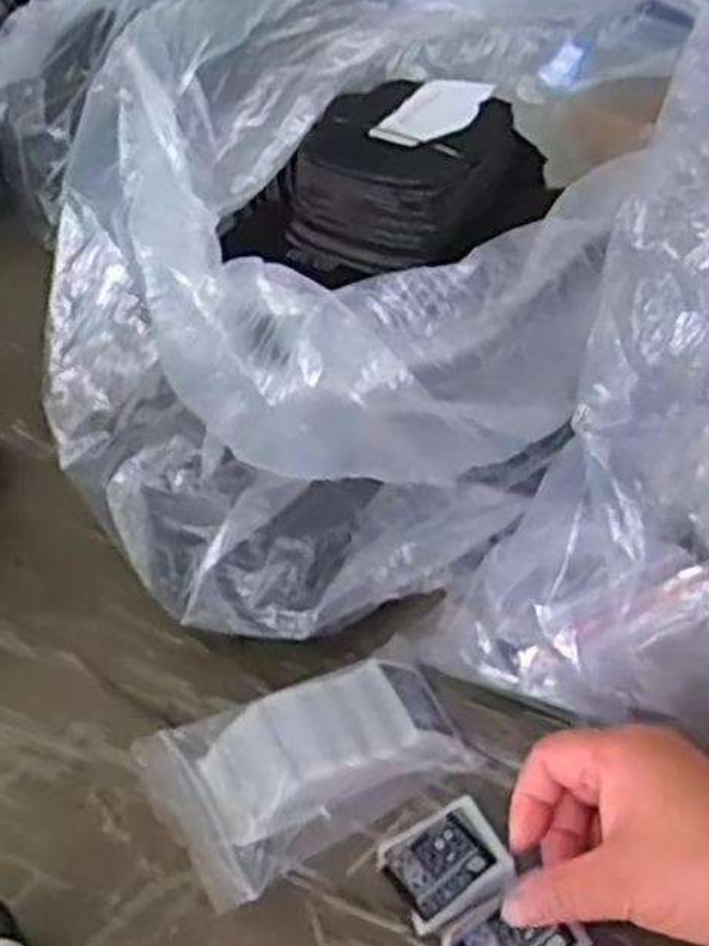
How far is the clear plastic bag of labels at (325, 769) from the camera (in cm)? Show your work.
Edges: (177, 832), (428, 680)
Actual size ≈ 13.4 cm
Size in the image = √((428 − 177)² + (832 − 680)²) = 293 px
Focal length ≈ 1040 px
Depth = focal length × actual size / size in the image = 1040 × 13.4 / 293 = 47.6 cm
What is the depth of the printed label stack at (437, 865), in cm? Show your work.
Edges: (399, 893), (498, 836)
Actual size ≈ 4.8 cm
Size in the image = √((498 − 399)² + (893 − 836)²) = 114 px
Depth = focal length × actual size / size in the image = 1040 × 4.8 / 114 = 43.8 cm
